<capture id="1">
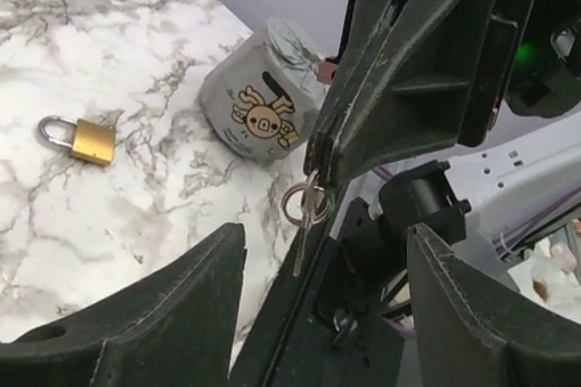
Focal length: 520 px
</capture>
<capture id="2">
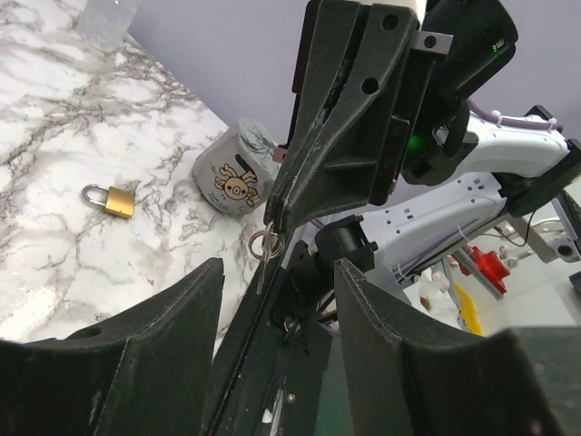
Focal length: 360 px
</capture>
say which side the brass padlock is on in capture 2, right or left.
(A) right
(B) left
(B)

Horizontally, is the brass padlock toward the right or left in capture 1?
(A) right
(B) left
(B)

